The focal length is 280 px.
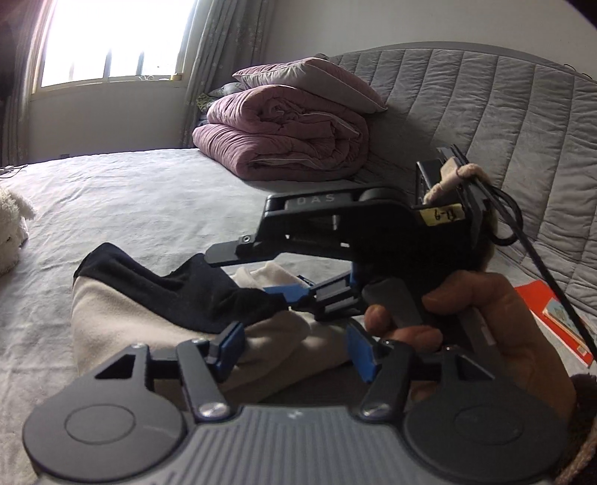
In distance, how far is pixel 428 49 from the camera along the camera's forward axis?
735mm

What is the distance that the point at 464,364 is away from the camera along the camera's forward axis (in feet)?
0.260

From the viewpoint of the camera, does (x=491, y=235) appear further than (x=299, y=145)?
No

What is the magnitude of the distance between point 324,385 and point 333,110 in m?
0.902

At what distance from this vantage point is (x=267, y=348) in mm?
165

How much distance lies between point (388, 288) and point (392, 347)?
69mm

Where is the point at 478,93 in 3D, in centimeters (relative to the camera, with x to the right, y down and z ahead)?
(57.7, -53.1, 61.2)

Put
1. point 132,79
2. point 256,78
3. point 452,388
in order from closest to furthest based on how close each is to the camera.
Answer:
point 452,388
point 256,78
point 132,79

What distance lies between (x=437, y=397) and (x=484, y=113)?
2.947 feet

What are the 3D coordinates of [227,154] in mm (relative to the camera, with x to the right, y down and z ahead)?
(-208, -338, 809)

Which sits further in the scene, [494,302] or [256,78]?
[256,78]

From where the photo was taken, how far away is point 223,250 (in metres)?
0.185

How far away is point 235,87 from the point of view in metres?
1.445

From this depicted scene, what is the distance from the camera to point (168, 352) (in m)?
0.093

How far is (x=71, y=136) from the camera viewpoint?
150.6 cm

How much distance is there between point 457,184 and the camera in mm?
136

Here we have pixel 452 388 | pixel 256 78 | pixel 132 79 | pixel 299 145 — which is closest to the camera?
pixel 452 388

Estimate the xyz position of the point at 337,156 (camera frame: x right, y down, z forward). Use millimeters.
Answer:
(152, -371, 917)

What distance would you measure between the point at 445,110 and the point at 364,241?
33.82 inches

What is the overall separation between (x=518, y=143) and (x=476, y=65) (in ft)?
1.098

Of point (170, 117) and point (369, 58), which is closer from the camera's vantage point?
point (369, 58)

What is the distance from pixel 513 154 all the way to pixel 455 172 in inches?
26.90

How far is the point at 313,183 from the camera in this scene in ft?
2.836
